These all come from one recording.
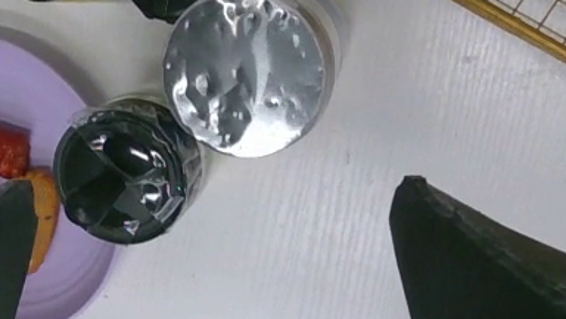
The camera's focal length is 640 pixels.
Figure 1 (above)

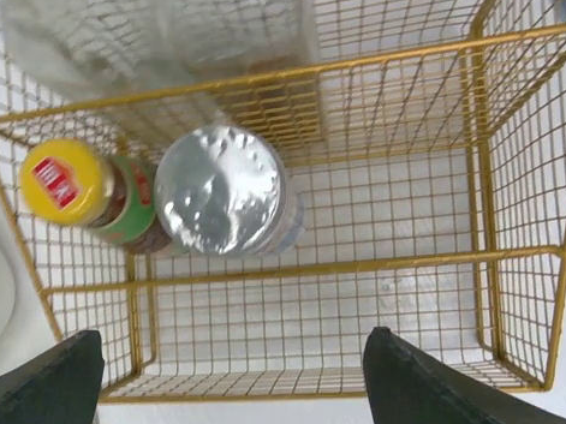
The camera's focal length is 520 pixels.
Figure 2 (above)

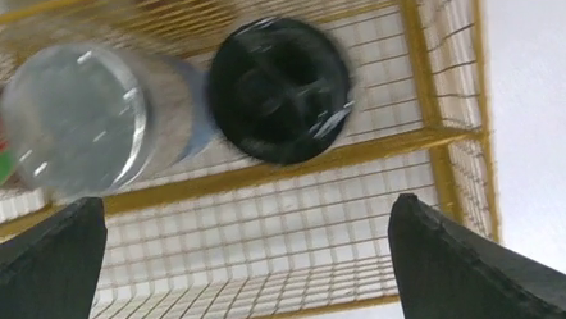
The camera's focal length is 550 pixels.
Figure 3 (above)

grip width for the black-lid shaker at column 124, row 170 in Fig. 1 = 6.1 centimeters
